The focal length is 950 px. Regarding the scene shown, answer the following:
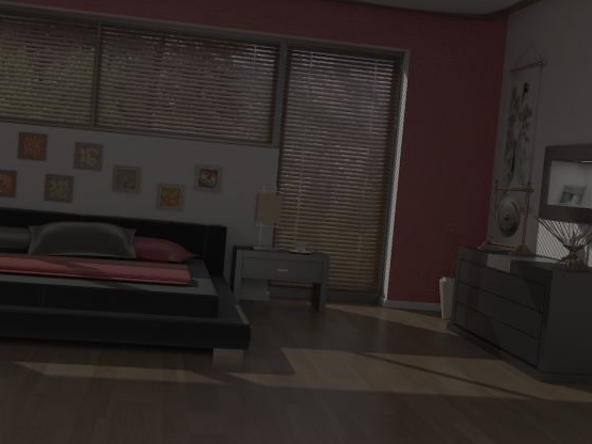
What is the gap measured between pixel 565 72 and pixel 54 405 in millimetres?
4297

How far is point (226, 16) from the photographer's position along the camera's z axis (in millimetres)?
7425

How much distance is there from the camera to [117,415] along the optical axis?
3.67 meters

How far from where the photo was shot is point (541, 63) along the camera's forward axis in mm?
6867

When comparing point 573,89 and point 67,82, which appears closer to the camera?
point 573,89

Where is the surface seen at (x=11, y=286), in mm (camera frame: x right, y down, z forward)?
(-1477, 337, 4982)

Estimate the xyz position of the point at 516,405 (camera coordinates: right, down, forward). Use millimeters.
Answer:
(1050, 870, 4436)

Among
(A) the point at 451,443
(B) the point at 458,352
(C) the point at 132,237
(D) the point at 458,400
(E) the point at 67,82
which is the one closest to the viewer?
(A) the point at 451,443

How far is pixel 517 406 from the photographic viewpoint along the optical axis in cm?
442

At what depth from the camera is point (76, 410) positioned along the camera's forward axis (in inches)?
146

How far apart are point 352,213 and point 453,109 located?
1192mm

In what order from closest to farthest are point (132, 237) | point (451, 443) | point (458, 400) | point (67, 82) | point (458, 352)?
point (451, 443)
point (458, 400)
point (458, 352)
point (132, 237)
point (67, 82)

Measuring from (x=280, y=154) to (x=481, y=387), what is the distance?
136 inches

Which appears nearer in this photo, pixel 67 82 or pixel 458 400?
pixel 458 400

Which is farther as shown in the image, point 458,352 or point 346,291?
point 346,291

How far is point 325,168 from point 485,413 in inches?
152

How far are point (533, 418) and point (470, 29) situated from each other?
430cm

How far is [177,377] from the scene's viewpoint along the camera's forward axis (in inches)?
175

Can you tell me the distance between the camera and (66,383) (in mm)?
4137

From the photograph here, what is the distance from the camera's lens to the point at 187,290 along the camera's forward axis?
523 cm

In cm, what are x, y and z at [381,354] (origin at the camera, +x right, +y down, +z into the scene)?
(50, 78, 549)

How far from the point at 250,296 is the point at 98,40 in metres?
2.33

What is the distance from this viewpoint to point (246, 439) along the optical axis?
3486mm
